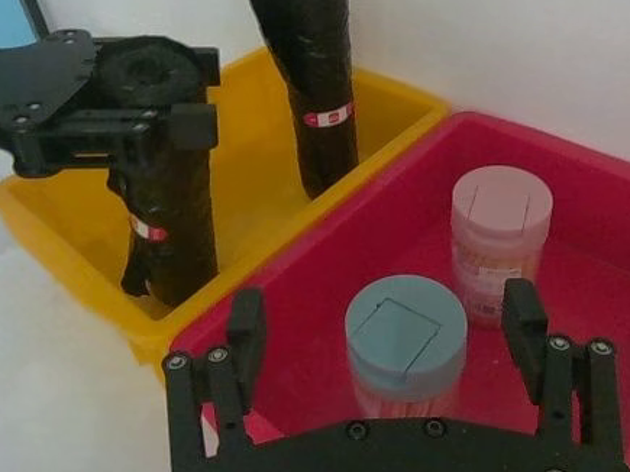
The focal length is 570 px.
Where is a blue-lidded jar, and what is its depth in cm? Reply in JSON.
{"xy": [394, 342], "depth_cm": 21.6}
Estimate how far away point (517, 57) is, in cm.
32.6
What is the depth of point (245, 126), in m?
0.443
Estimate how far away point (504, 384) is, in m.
0.289
